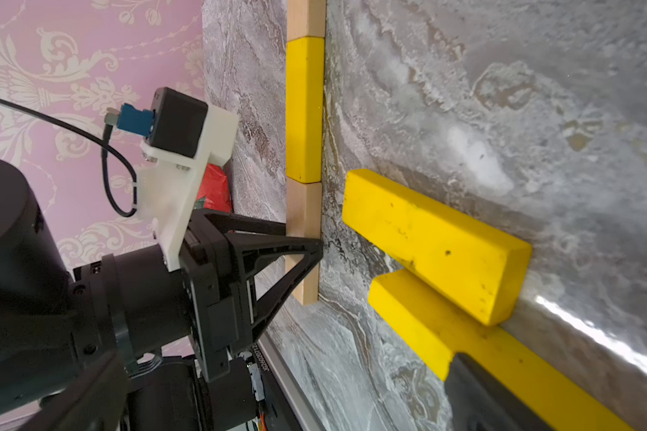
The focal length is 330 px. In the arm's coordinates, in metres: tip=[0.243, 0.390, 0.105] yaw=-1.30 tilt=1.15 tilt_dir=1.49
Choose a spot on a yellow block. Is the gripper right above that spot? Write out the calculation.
Yellow block: pixel (470, 260)
Spot straight below the gripper: (464, 314)
Error right in the picture ≈ 0.001 m
Error up in the picture ≈ 0.021 m
Picture right, in the arm's axes = (cos(yaw), sin(yaw)) = (cos(-1.30), sin(-1.30)) = (0.267, -0.964)
Picture up, in the arm's axes = (-sin(yaw), cos(yaw)) = (0.964, 0.267)
Move = error right · picture right + error up · picture up = 0.001 · (0.267, -0.964) + 0.021 · (0.964, 0.267) = (0.021, 0.005) m
Target = tip + move = (0.243, 0.390) + (0.021, 0.005) = (0.264, 0.395) m
Length of the move = √(0.021² + 0.005²) = 0.022 m
Lined up (within 0.02 m)? 0.022 ≥ 0.02, so no
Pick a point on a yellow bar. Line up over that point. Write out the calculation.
Yellow bar: pixel (305, 49)
Spot straight below the gripper: (464, 314)
Error right in the picture ≈ -0.119 m
Error up in the picture ≈ 0.114 m
Picture right, in the arm's axes = (cos(yaw), sin(yaw)) = (cos(-1.30), sin(-1.30)) = (0.267, -0.964)
Picture up, in the arm's axes = (-sin(yaw), cos(yaw)) = (0.964, 0.267)
Move = error right · picture right + error up · picture up = -0.119 · (0.267, -0.964) + 0.114 · (0.964, 0.267) = (0.078, 0.145) m
Target = tip + move = (0.243, 0.390) + (0.078, 0.145) = (0.321, 0.535) m
Length of the move = √(0.078² + 0.145²) = 0.165 m
Already lined up (within 0.02 m)? 0.165 ≥ 0.02, so no
